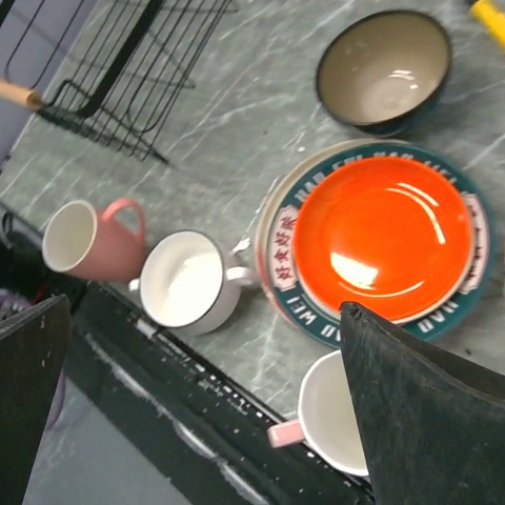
Question: If the pink mug seen at x=92, y=249 and the white mug seen at x=190, y=283 traded places in a tray, with the pink mug seen at x=92, y=249 moving to where the white mug seen at x=190, y=283 is, which way in the image would the pink mug seen at x=92, y=249 move, left or right?
Answer: right

Question: In a sideways sweep starting at the far right edge of the camera view, does the gripper line up with the pink mug seen at x=92, y=249 after or before its current spot?
Answer: after

Question: Of the right or left border of the picture, which does the orange plate seen at x=383, y=242 sit nearer to?
Answer: right

